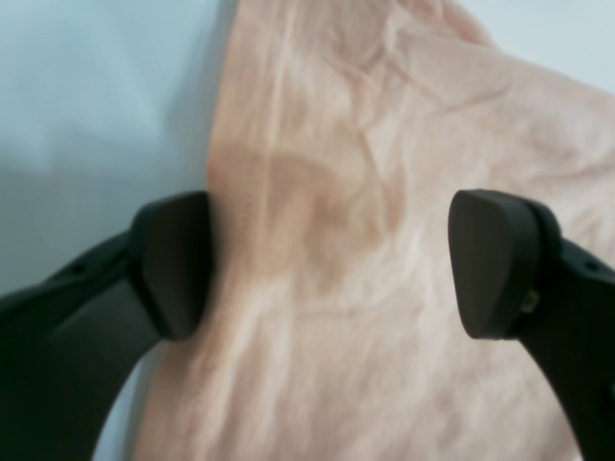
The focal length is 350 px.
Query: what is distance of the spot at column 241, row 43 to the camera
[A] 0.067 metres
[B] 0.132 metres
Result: [B] 0.132 metres
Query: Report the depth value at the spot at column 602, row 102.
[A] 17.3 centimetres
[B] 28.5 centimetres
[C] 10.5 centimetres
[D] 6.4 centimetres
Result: [A] 17.3 centimetres
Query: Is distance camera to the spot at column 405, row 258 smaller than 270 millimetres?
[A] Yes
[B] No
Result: [A] Yes
